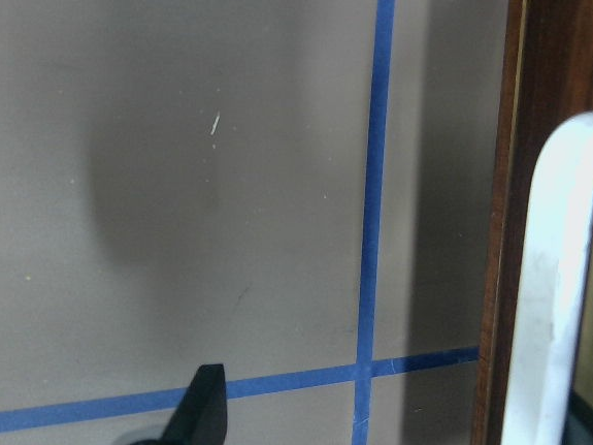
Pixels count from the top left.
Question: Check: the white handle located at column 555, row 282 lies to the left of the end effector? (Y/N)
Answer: N

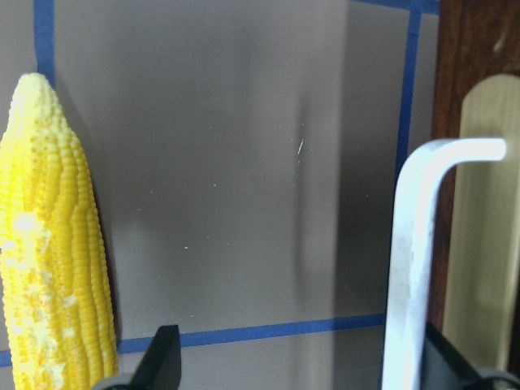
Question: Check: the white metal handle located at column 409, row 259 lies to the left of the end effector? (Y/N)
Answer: N

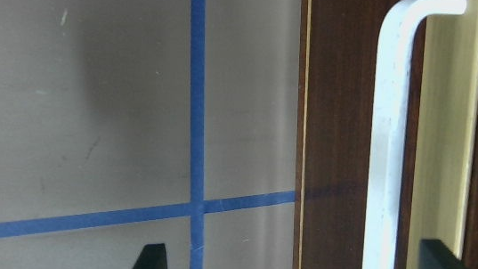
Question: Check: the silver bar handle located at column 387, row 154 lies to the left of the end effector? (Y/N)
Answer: N

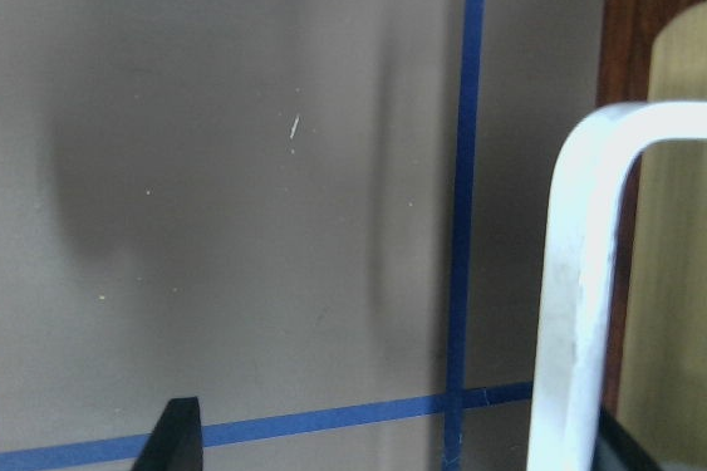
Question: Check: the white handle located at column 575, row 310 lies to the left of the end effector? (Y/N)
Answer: N

